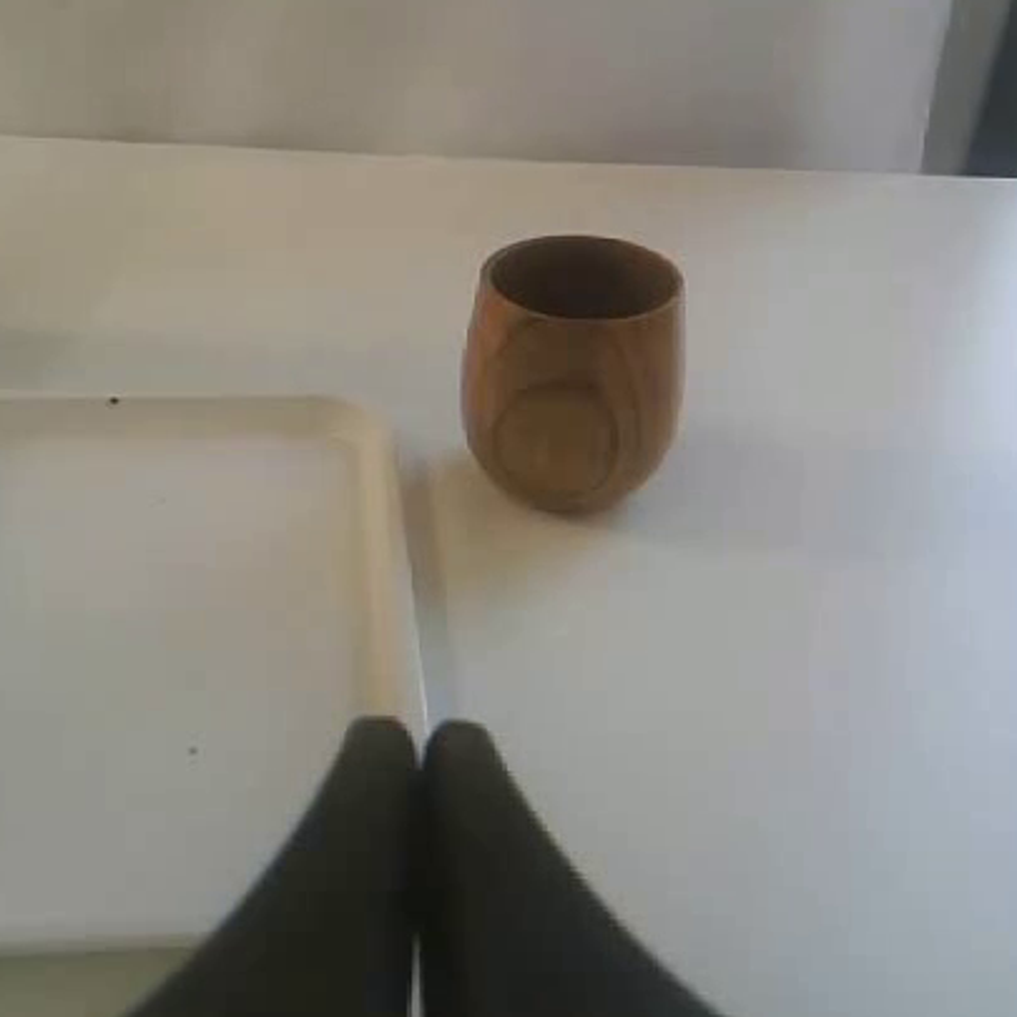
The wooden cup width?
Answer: 7.6 cm
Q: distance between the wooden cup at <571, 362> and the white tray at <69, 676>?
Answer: 18.9 cm
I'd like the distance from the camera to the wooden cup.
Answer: 41.0 cm
